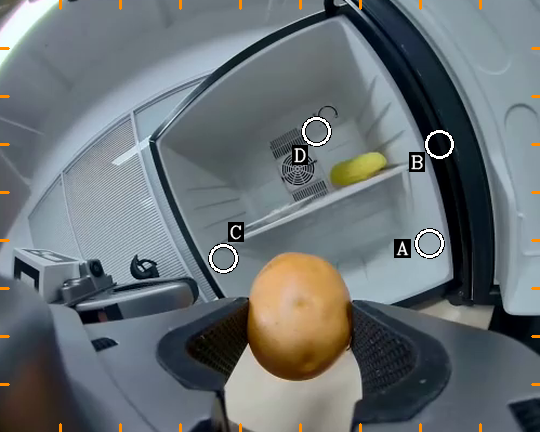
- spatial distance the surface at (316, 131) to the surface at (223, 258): 35 cm
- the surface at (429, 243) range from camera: 18 cm
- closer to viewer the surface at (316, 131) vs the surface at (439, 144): The surface at (439, 144)
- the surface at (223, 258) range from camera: 32 cm
